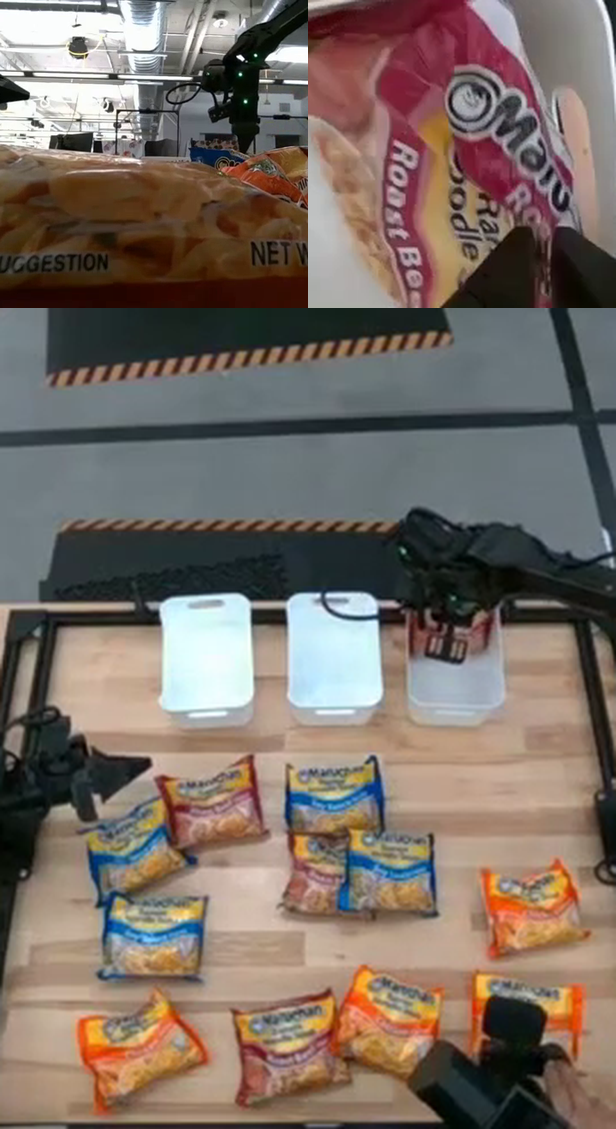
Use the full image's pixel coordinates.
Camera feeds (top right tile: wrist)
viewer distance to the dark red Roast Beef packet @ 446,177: 0.125 m
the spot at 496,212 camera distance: 0.116 m
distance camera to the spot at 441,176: 0.126 m
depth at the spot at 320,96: 0.156 m
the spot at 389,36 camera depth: 0.122 m
